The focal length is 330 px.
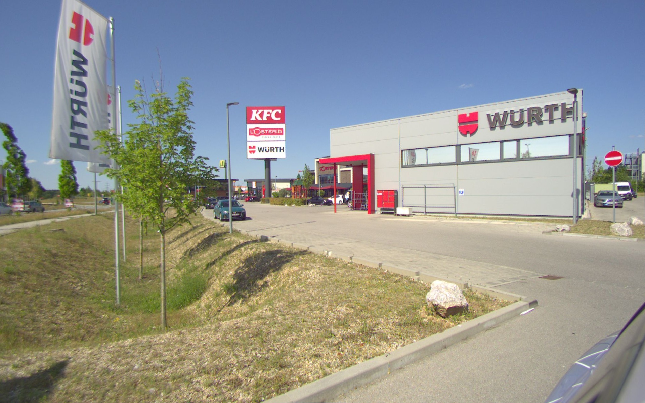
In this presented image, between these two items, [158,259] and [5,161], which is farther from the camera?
[5,161]

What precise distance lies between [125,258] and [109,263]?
2.52 m

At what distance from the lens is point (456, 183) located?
21.4m

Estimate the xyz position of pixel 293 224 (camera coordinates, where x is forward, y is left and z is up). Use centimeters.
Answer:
(1899, 139, -147)

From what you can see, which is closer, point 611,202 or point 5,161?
point 5,161

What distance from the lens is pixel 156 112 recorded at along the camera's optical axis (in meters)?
6.47

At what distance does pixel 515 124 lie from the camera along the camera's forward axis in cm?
1927

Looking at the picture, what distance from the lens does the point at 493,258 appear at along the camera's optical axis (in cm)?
859

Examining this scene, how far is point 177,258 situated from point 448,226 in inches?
495

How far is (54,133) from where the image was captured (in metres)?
8.48

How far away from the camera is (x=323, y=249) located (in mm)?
9728

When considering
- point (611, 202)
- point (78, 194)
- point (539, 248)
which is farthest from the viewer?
point (78, 194)

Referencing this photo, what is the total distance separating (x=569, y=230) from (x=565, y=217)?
23.6ft

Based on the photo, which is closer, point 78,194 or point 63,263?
point 63,263

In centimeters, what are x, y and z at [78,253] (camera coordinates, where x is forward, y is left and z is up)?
(1274, 917, -207)

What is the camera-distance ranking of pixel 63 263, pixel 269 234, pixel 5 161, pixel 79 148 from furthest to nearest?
pixel 5 161, pixel 269 234, pixel 63 263, pixel 79 148

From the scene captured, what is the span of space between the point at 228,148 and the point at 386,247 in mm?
9048

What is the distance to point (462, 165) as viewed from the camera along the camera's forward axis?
21189 millimetres

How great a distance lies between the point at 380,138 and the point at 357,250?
1608cm

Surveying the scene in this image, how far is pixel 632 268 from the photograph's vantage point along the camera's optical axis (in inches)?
279

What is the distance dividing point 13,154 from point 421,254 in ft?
98.9

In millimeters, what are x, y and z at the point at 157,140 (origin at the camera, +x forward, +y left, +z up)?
(6654, 3206, 1104)

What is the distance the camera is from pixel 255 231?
15941 millimetres
